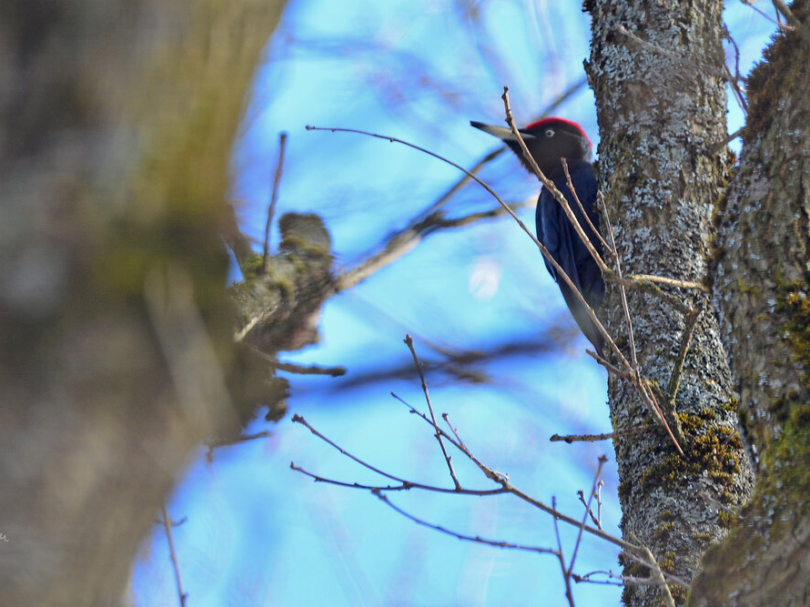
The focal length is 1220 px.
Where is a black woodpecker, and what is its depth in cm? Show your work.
Location: (553, 214)
Opposite edges: (542, 120), (599, 349)
Apparent span = √((599 − 542)² + (349 − 120)²) = 236 px
Physical span ≈ 36.0 cm
Distance from the camera = focal length × physical span ÷ apparent span = 1220 × 36.0 ÷ 236 = 186.1 cm
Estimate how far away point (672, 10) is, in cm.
124.4
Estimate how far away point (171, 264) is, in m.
0.870
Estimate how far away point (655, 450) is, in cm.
116.8
